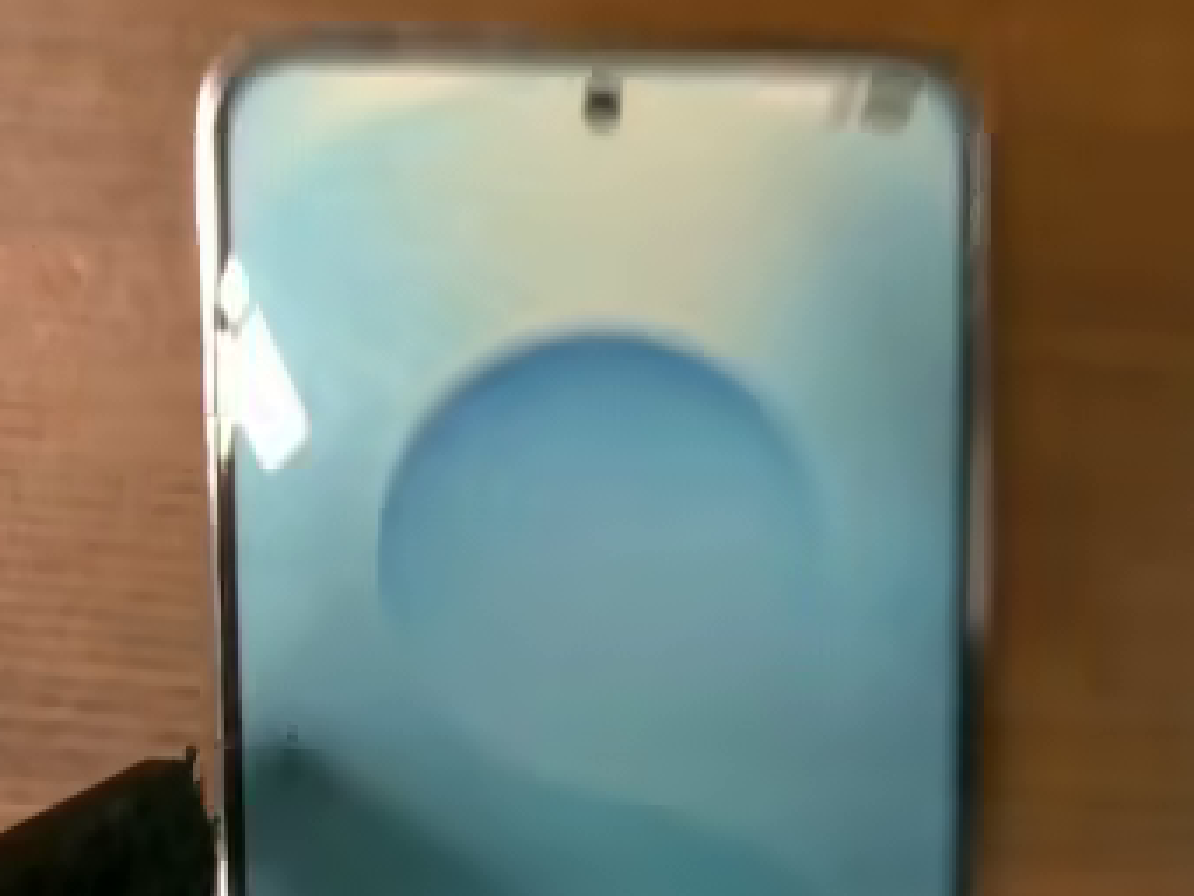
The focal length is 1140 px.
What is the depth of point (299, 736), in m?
0.105
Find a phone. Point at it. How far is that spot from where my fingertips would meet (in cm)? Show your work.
Where the fingertips would meet: pixel (750, 832), depth ≈ 9.5 cm
Phone: pixel (593, 271), depth ≈ 10.4 cm
Ahead = object depth - fingertip depth = 10.4 - 9.5 = 0.9 cm
Right of the fingertips ≈ -1.4 cm
Down from the fingertips ≈ -4.8 cm
Total distance = √(ahead² + right² + down²) = √(0.9² + (-1.4)² + (-4.8)²) = 5.1 cm
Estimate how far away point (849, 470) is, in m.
0.109
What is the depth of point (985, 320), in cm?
11.6
